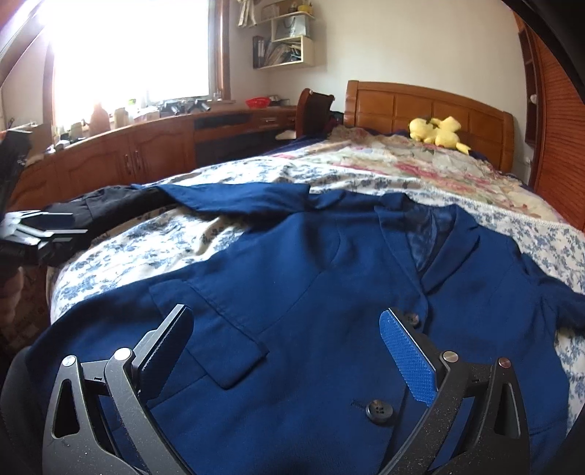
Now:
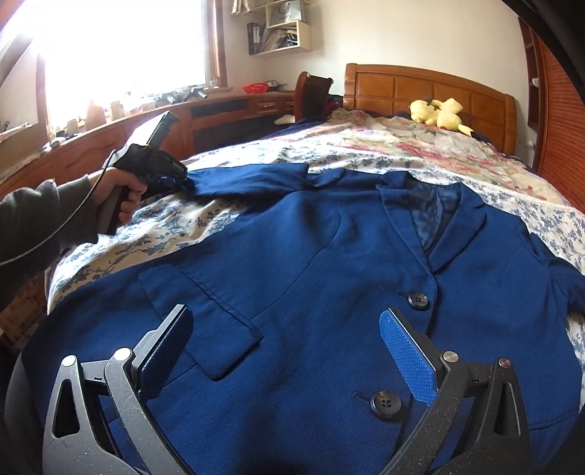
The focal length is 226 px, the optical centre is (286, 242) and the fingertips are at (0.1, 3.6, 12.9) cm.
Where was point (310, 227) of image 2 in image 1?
[312, 248]
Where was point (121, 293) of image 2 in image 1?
[131, 305]
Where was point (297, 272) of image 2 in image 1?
[299, 292]
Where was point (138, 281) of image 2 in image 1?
[148, 295]
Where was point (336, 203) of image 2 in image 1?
[336, 225]
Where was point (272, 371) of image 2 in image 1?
[278, 382]
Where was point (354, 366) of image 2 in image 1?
[351, 378]
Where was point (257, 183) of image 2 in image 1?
[260, 203]
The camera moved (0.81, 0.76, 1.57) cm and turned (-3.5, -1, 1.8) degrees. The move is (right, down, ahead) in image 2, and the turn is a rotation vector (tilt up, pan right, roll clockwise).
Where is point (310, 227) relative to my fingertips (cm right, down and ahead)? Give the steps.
Same point in image 1: (312, 248)
Lens distortion: small
Corrected for the turn = (312, 248) rotated by (3.5, 1, -1.8) degrees = (316, 233)
Shift in x = 316 - 310 = 6 px, too small to triangulate
Estimated depth: about 26.0 cm
Right of the camera = (x - centre x) * depth / focal length = (310 - 286) * 26.0 / 226 = 2.8 cm
Down from the camera = (y - centre y) * depth / focal length = (227 - 242) * 26.0 / 226 = -1.7 cm
From the fingertips = (right, down, depth) - fingertips = (2.8, -1.7, 26.0) - (0.1, 3.6, 12.9) = (2.7, -5.3, 13.1) cm
Between the fingers? no
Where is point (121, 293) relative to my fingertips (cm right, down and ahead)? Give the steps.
Same point in image 1: (131, 305)
Lens distortion: too large to triangulate
Estimated depth: about 15.9 cm
Right of the camera: about -14.8 cm
Down from the camera: about 4.6 cm
From the fingertips = (right, down, depth) - fingertips = (-14.8, 4.6, 15.9) - (0.1, 3.6, 12.9) = (-14.9, 1.0, 3.0) cm
Between the fingers? no
